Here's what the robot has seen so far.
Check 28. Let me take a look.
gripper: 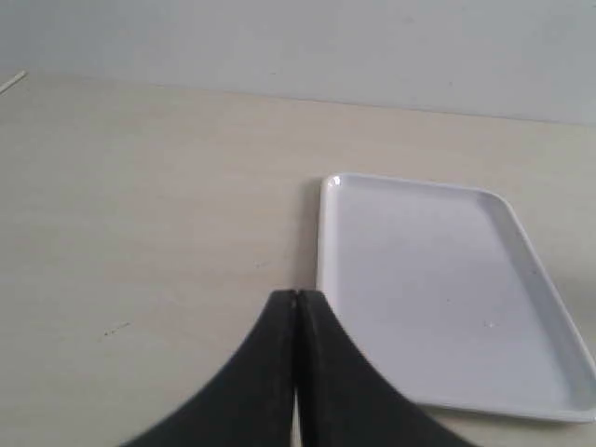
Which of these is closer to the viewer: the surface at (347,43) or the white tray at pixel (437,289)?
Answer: The white tray at pixel (437,289).
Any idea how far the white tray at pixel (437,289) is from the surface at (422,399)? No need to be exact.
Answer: ~11cm.
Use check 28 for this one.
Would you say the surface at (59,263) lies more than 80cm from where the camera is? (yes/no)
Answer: No.
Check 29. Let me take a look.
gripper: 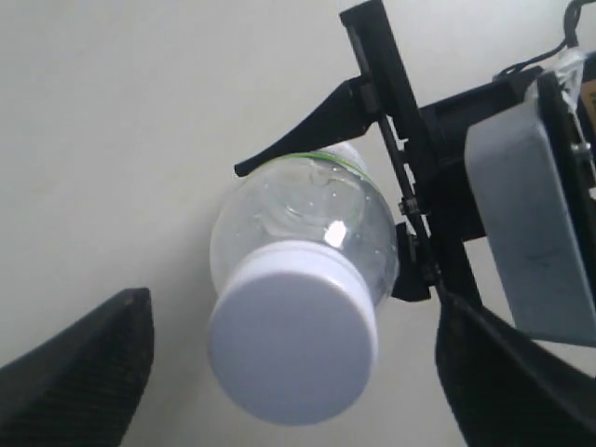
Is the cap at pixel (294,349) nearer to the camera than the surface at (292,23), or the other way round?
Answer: The cap at pixel (294,349).
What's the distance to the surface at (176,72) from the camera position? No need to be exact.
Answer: ~32cm.
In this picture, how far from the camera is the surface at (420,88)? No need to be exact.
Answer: ~37cm.
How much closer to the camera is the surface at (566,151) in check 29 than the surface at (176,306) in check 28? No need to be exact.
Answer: 21cm.
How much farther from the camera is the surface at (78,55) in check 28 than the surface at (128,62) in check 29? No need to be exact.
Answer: 34cm.
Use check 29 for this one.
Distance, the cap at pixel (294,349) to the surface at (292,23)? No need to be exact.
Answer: ~30cm.
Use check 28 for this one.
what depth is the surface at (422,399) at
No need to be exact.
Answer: ~29cm.
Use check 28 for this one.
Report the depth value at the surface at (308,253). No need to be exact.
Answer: ~40cm.
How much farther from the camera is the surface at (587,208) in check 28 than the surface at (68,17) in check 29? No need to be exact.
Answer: 20cm.
